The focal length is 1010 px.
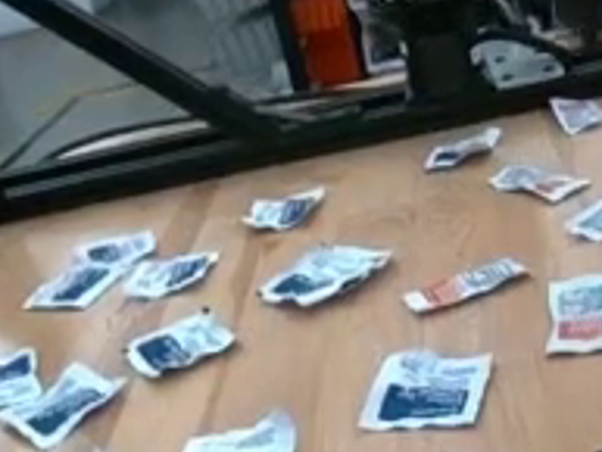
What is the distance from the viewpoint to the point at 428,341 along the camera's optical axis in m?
0.451

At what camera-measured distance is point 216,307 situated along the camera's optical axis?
1.788 ft

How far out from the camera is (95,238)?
708 mm

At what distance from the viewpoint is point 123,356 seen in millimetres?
521

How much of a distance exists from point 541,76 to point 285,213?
0.222 metres

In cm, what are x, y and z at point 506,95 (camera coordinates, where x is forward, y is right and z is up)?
(71.8, 14.8, 9.3)

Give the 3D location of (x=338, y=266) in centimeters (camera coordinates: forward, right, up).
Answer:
(54.1, 2.2, -2.2)

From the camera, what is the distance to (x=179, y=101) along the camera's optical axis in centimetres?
74.3

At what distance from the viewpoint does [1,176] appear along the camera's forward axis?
808mm

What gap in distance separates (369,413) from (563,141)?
30.3cm

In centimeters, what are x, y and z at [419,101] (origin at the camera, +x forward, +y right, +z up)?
(73.4, 8.8, 8.9)

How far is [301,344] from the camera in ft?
1.580

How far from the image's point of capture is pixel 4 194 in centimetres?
79.1

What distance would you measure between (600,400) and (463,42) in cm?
39.4

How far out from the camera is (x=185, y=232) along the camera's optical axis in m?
0.667
